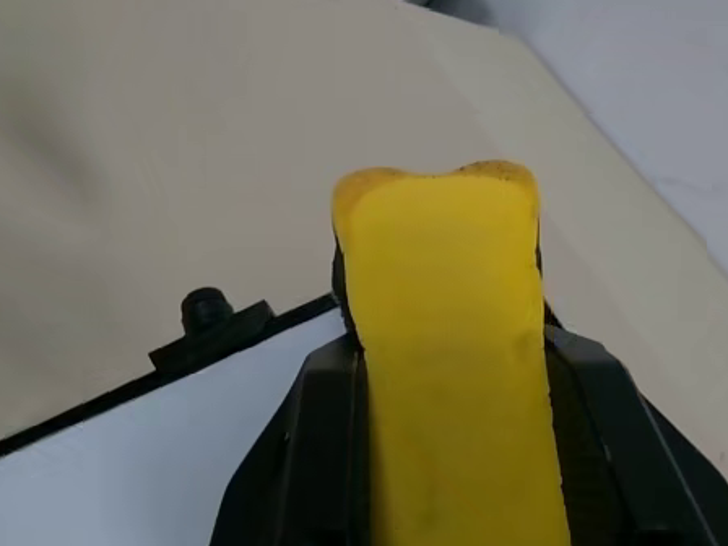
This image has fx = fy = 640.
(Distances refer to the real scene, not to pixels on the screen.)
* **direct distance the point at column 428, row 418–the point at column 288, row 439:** 0.7 inches
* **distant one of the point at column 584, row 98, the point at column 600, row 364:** The point at column 584, row 98
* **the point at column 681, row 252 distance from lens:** 23.2 inches
